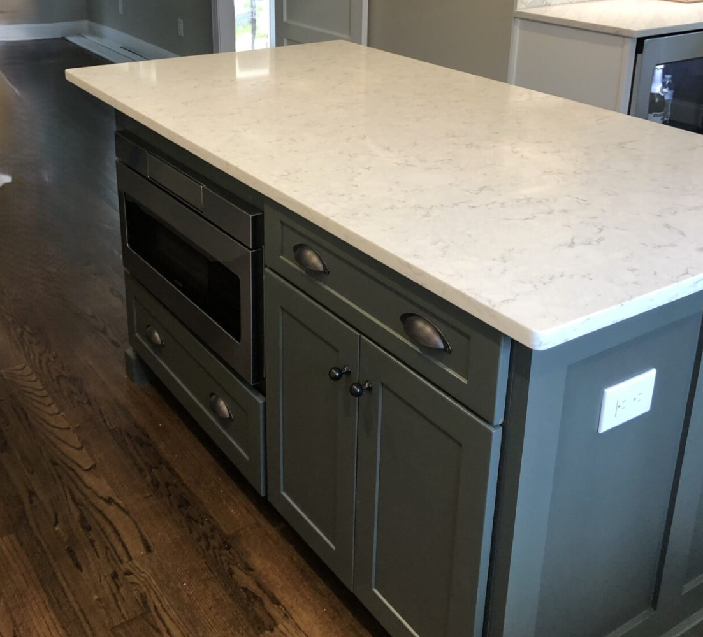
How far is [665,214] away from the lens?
143cm

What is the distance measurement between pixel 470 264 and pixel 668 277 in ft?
0.92

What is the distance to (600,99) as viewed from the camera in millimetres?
3125

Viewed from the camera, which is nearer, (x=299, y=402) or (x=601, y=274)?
(x=601, y=274)

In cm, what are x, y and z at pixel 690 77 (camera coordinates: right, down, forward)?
(131, -93, 325)

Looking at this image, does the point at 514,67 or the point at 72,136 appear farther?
the point at 72,136

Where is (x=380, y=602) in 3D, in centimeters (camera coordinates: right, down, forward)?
(6, 55, 163)

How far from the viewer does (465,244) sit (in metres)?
1.31

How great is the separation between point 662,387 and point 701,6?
8.91 ft

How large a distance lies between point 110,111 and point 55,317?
3.19 meters

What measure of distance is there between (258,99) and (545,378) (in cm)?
123

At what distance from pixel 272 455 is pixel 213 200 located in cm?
59

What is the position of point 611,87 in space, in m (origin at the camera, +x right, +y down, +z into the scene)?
(0.95, -0.84, 3.06)

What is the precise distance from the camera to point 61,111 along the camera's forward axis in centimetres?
596

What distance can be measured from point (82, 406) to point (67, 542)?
25.4 inches

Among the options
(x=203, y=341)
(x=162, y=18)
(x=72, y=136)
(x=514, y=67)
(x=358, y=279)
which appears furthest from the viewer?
(x=162, y=18)

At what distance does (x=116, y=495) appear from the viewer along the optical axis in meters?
2.21

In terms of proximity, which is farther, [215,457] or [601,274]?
[215,457]

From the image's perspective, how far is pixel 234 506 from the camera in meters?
2.18

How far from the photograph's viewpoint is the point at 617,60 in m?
3.01

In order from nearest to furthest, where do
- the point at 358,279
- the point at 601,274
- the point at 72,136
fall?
1. the point at 601,274
2. the point at 358,279
3. the point at 72,136

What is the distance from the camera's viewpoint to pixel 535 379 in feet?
3.83

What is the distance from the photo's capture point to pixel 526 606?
53.5 inches
